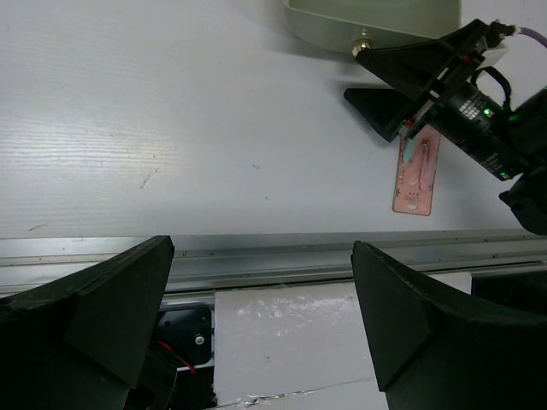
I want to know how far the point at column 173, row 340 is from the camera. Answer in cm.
Approximately 38.5 centimeters.

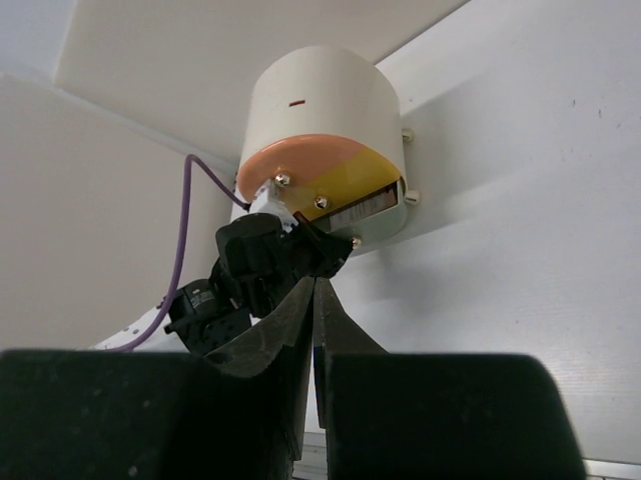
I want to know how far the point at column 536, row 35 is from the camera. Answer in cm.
Approximately 55.8 centimeters.

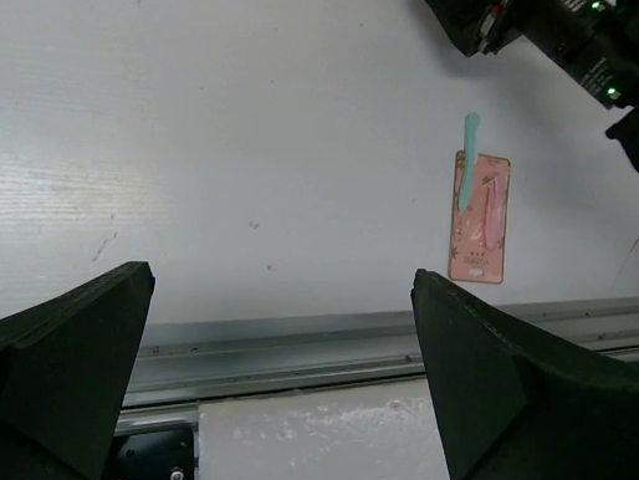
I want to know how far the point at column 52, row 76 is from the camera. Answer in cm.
Approximately 36.9 centimeters.

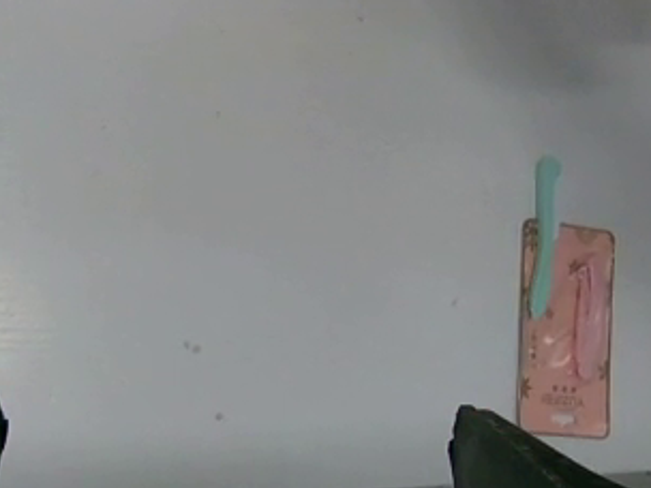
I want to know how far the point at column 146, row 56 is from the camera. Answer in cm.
Approximately 46.4 centimeters.

